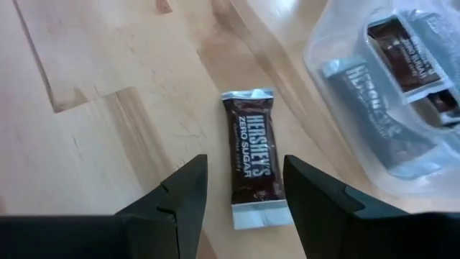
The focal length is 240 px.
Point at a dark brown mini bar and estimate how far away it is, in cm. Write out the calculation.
Pixel: (251, 162)
Opposite edges: (250, 90), (263, 226)
Span in the image = √((263 - 250)² + (226 - 90)²) = 137 px
True span ≈ 7.9 cm
Distance = focal length × true span / span in the image = 240 × 7.9 / 137 = 13.8 cm
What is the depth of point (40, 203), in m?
0.111
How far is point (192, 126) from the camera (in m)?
0.138
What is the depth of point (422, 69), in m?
0.152
